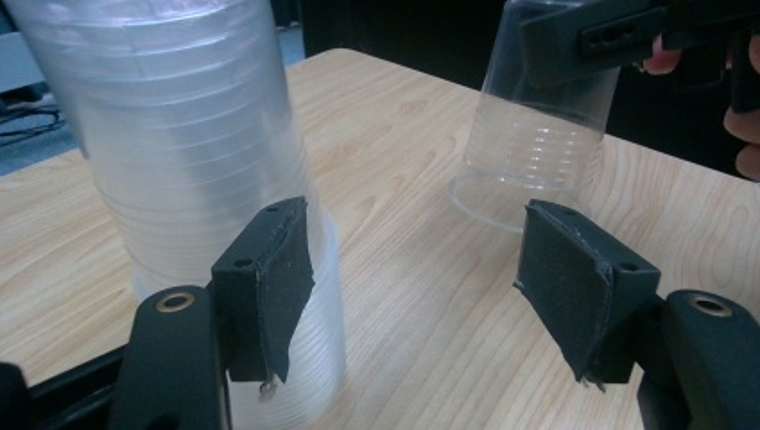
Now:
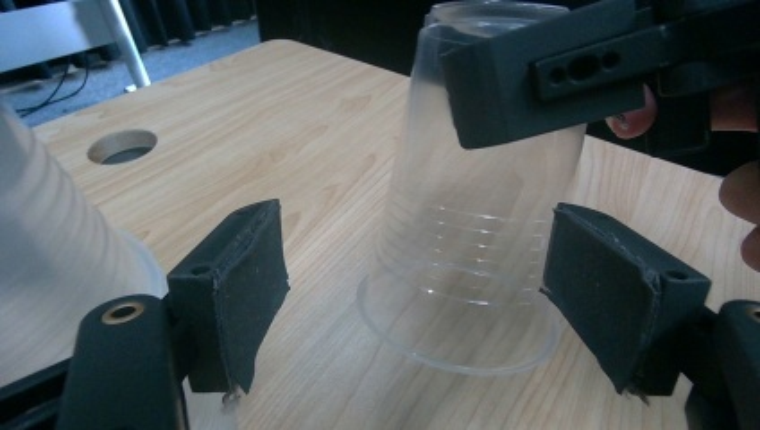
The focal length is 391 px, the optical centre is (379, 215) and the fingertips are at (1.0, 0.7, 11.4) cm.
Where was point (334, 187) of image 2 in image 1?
[402, 177]
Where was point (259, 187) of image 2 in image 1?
[337, 175]
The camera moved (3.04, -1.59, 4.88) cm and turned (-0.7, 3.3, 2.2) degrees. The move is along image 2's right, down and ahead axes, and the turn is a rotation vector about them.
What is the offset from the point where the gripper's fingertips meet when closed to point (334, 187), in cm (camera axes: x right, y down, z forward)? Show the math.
In image 1: (402, 177)
Lens distortion: small
With the camera's turn undone = (402, 177) rotated by (0.7, -3.3, -2.2) degrees = (378, 172)
Parallax in x = 378 − 334 = 44 px
Pixels from centre = 378 − 379 = -1 px
Depth = (focal length × move right − pixels from centre × move ahead) / parallax = (391 × 3.04 − (-1) × 4.88) / 44 = (1188.64 − (-4.88)) / 44 = 1193.52 / 44 = 27.1 cm
Right of the camera = (x − centre x) × depth / focal length = (334 − 379) × 27.1 / 391 = -3.1 cm
Down from the camera = (y − centre y) × depth / focal length = (187 − 215) × 27.1 / 391 = -1.9 cm
From the fingertips = (right, down, depth) − fingertips = (-3.1, -1.9, 27.1) − (1.0, 0.7, 11.4) = (-4.1, -2.6, 15.7) cm
Is that point where the fingertips would close? no
